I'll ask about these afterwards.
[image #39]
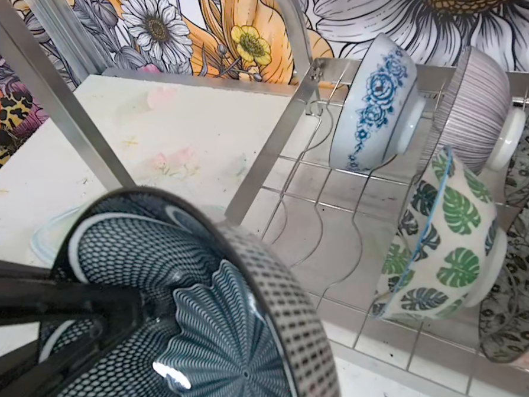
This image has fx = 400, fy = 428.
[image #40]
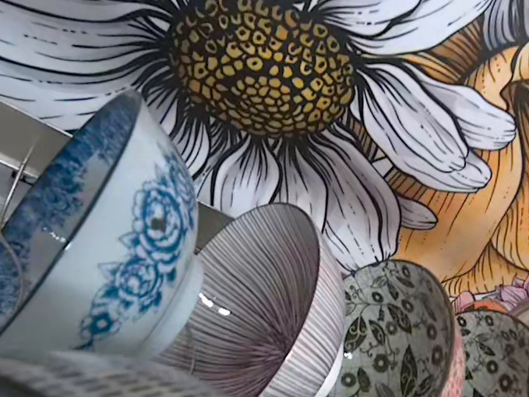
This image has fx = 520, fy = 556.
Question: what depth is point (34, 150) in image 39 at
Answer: 635 millimeters, roughly.

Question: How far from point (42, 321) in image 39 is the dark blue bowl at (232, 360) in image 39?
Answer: Estimated: 62 millimeters.

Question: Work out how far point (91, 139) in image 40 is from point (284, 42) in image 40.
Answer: About 123 millimeters apart.

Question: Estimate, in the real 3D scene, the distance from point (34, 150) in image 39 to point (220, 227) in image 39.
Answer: ~639 millimeters

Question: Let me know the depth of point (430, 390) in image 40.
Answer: The depth is 272 millimeters.

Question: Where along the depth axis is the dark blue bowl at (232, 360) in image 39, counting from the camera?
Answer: The depth is 140 millimeters.

